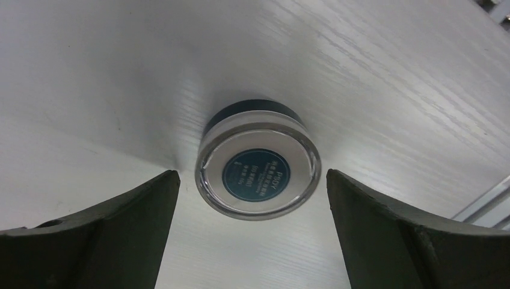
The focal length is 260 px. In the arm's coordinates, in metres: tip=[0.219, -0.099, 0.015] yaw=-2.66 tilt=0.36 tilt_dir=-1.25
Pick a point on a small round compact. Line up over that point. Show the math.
Small round compact: at (257, 170)
Going straight down, the gripper lands at: (250, 174)
Offset right in the image ≈ 0.003 m
Offset up in the image ≈ 0.012 m
Image right, in the arm's axes = (cos(yaw), sin(yaw)) = (cos(-2.66), sin(-2.66)) = (-0.886, -0.463)
Image up, in the arm's axes = (-sin(yaw), cos(yaw)) = (0.463, -0.886)
Move = offset right × image right + offset up × image up = 0.003 × (-0.886, -0.463) + 0.012 × (0.463, -0.886) = (0.003, -0.012) m
Goal = tip + move = (0.219, -0.099) + (0.003, -0.012) = (0.222, -0.111) m
Length of the move = √(0.003² + (-0.012)²) = 0.012 m
Lined up before moving (within 0.02 m)? 0.012 < 0.02, so yes
